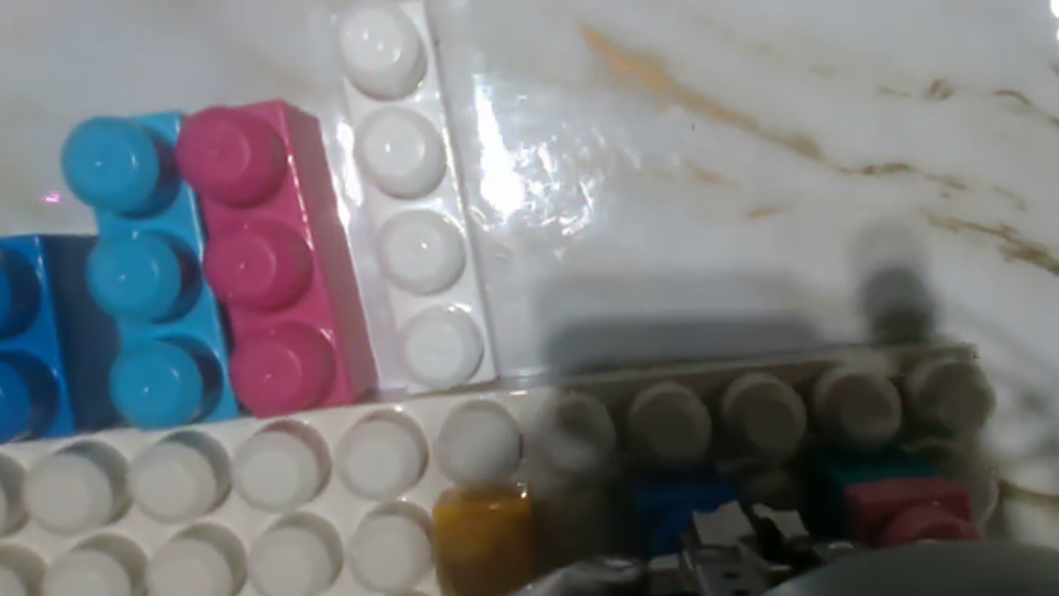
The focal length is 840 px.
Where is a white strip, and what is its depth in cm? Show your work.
Location: (408, 197)
Endpoints: (364, 203), (457, 184)
Apparent size = √((457 − 364)² + (203 − 184)²) = 95 px
True size ≈ 3.2 cm
Depth = focal length × true size / apparent size = 840 × 3.2 / 95 = 28.3 cm
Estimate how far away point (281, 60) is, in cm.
29.1
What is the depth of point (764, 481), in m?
0.289
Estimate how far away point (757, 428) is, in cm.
28.0
